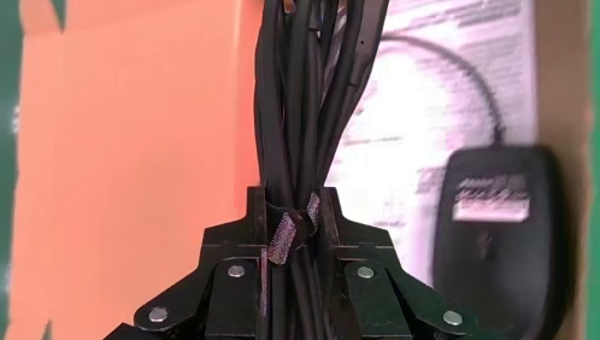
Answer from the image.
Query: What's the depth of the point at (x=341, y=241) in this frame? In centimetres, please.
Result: 13.7 cm
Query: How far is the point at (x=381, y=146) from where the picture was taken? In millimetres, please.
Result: 292 mm
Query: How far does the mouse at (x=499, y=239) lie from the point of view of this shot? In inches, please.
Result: 9.5 in
